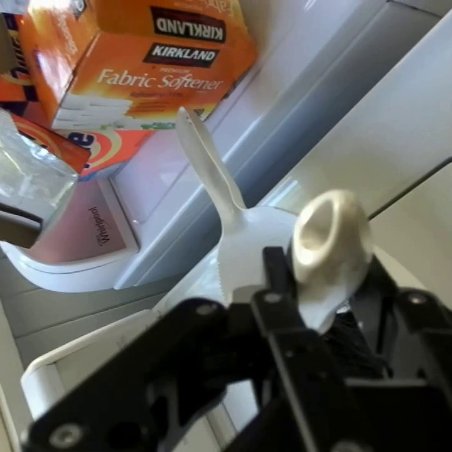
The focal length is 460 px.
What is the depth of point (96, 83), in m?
0.396
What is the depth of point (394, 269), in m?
0.386
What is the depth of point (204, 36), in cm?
41.5
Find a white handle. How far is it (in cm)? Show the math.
Location: (331, 247)
Edges: (293, 266), (372, 254)
Apparent size = √((372 - 293)² + (266 - 254)²) = 80 px
Physical size ≈ 2.6 cm
Depth = focal length × physical size / apparent size = 460 × 2.6 / 80 = 14.9 cm
